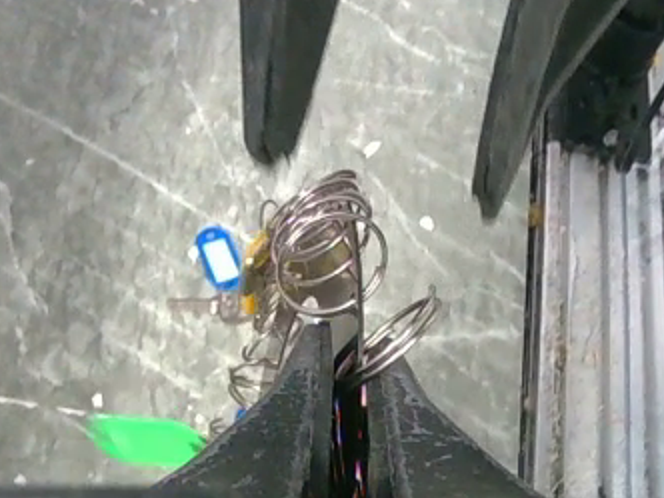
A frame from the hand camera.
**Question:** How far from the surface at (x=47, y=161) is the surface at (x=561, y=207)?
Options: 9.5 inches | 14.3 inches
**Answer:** 14.3 inches

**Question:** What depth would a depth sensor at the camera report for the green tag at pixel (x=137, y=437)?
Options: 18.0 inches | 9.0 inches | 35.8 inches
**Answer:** 18.0 inches

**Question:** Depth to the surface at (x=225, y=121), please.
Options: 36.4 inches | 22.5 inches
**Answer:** 22.5 inches

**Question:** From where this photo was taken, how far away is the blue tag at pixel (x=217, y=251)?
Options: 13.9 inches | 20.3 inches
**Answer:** 20.3 inches

